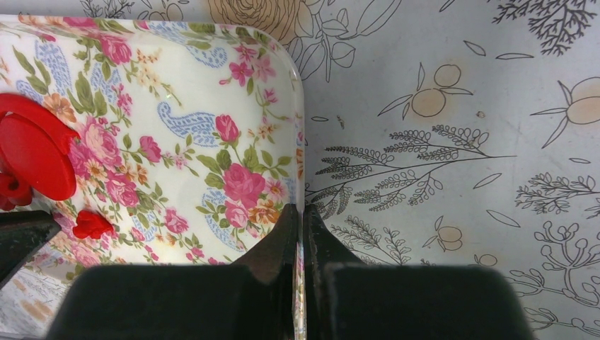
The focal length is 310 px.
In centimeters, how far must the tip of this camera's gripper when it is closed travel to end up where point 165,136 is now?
8.0

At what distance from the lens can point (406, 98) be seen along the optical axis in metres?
0.11

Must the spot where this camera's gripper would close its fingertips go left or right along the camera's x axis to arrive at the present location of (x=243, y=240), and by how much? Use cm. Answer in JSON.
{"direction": "left", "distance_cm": 3.3}

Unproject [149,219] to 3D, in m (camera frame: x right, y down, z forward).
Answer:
(-0.099, 0.030, 0.197)

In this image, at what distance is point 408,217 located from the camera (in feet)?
0.45

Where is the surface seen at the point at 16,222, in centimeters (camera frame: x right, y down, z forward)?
(-20.5, 3.5, 21.6)

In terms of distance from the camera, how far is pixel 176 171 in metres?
0.17

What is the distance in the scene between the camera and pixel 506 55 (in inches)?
3.81

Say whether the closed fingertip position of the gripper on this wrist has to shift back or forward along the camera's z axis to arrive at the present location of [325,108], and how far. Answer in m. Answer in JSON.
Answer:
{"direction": "back", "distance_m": 0.023}

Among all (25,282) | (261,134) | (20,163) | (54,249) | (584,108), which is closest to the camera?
(584,108)

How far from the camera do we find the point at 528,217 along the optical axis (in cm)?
11.8

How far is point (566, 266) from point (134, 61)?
0.681 ft

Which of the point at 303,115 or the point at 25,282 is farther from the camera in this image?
the point at 25,282

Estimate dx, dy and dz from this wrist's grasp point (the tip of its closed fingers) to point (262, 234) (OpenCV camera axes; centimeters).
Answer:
(-2.1, 1.5, 1.7)

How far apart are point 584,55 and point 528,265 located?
8.3cm

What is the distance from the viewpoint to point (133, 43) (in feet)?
0.45

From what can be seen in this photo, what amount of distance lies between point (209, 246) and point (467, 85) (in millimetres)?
160

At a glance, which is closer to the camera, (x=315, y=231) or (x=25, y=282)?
(x=315, y=231)

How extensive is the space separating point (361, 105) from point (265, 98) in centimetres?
4.0

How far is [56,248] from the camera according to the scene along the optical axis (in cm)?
26.9

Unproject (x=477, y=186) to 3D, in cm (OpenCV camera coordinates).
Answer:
(6.9, 0.5, 12.0)

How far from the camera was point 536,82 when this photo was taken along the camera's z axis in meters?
0.10

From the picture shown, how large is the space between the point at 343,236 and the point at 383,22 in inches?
3.86

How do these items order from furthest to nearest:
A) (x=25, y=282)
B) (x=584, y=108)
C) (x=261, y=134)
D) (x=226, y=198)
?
(x=25, y=282)
(x=226, y=198)
(x=261, y=134)
(x=584, y=108)

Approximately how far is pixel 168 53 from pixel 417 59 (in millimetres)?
104

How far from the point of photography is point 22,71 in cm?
17.4

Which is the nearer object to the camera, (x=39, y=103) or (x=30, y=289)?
(x=39, y=103)
